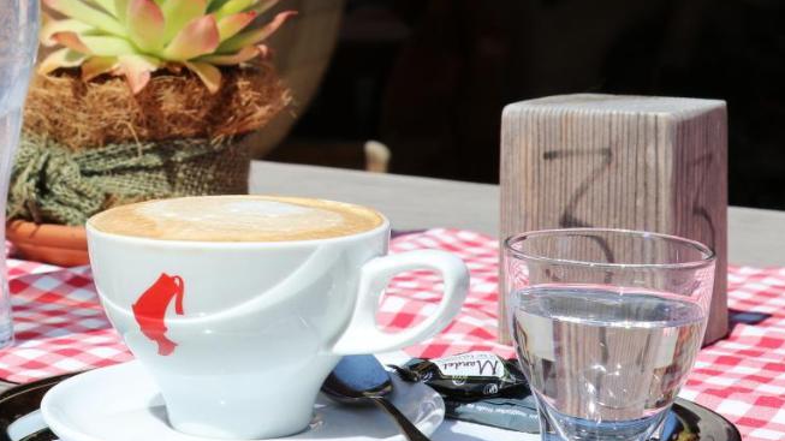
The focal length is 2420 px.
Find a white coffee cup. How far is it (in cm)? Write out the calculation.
Pixel: (253, 303)
Endpoints: (106, 303), (465, 295)
Size in the image = sqrt((465 - 106)^2 + (303 - 295)^2) = 359 px
Real size ≈ 12.7 cm
Depth = focal length * real size / size in the image = 2420 * 12.7 / 359 = 85.6 cm
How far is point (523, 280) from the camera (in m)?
0.870
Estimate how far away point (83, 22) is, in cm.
121.4
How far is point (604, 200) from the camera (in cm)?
103.5
